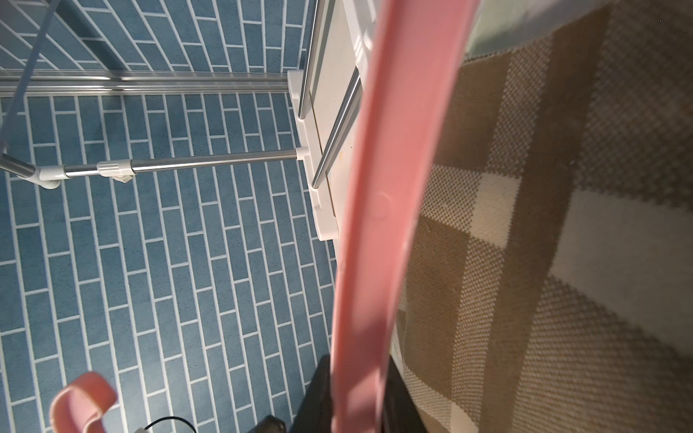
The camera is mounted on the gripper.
Q: Give the depth of the spot at 165,45 relative to the camera.
A: 48.6 cm
Q: Tell me the distance from the camera to the spot at 245,364.
A: 58.9 cm
Q: What's the spatial distance between the spot at 212,415 and the spot at 351,30?
A: 74.2 cm
Q: How far is it from the spot at 245,364 over to the spot at 277,217?
A: 34.4 cm
Q: Work out whether the spot at 351,30 or the spot at 97,225 is the more distant one.
A: the spot at 97,225
Q: What's the depth to the spot at 212,386?
A: 56.5 cm
